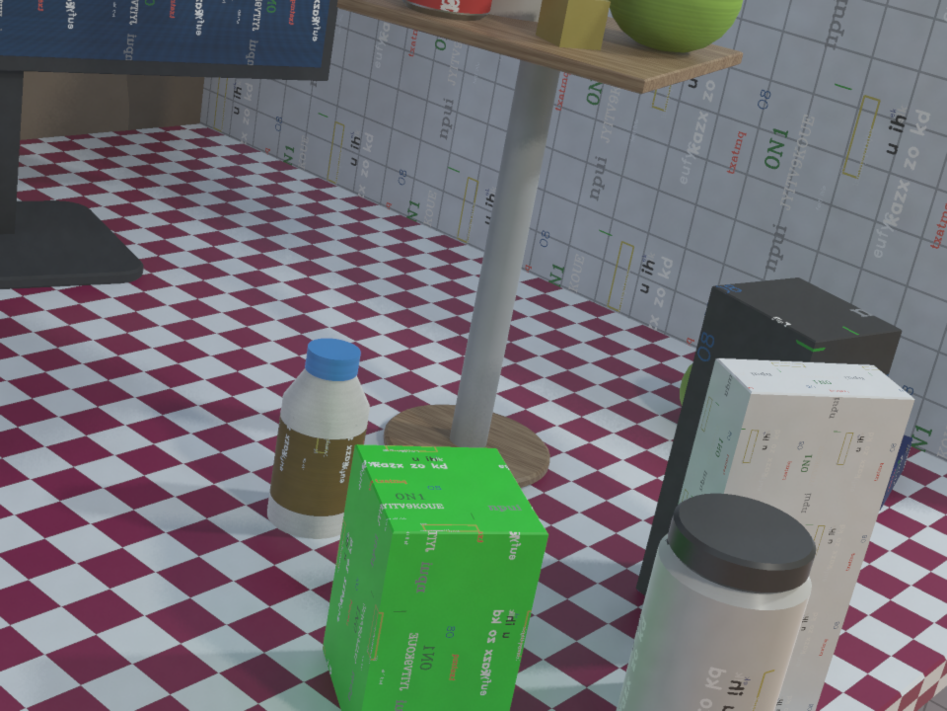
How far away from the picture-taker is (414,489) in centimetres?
67.1

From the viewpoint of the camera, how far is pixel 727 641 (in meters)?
0.625

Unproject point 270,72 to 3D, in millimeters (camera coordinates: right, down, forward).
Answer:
(-170, -237, 1230)

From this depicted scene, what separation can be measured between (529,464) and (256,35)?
1.532ft

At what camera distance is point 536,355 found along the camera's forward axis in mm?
1162

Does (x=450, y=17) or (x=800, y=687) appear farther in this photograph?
(x=450, y=17)

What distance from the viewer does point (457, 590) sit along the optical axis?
0.655 metres

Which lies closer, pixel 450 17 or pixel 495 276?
pixel 450 17

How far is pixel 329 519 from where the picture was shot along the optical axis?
845 millimetres

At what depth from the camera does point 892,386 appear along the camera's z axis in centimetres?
70.4

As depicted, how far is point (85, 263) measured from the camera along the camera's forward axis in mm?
1148

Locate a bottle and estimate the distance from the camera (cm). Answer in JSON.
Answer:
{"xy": [318, 441], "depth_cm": 82.2}

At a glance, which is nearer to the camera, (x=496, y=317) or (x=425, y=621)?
(x=425, y=621)

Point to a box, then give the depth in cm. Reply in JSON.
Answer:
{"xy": [431, 581], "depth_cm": 64.9}

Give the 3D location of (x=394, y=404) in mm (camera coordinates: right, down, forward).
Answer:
(-56, 34, 1033)

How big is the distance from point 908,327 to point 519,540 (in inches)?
22.03

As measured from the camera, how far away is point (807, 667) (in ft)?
2.459

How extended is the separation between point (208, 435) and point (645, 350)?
0.419 metres

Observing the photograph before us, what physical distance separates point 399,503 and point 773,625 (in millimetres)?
172
